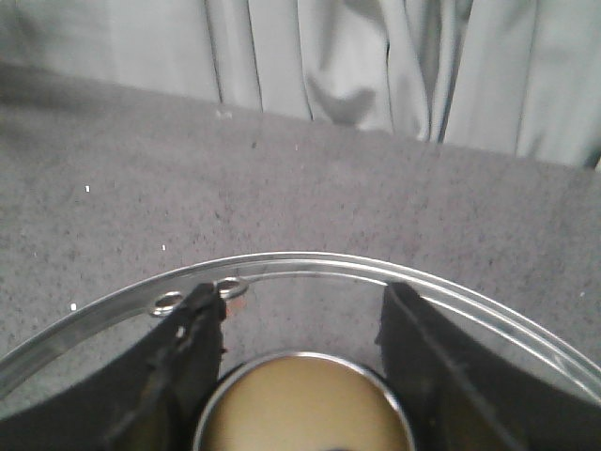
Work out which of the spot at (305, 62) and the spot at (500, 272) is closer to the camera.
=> the spot at (500, 272)
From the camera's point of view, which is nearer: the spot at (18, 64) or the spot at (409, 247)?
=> the spot at (409, 247)
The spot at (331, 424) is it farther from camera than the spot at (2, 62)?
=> no
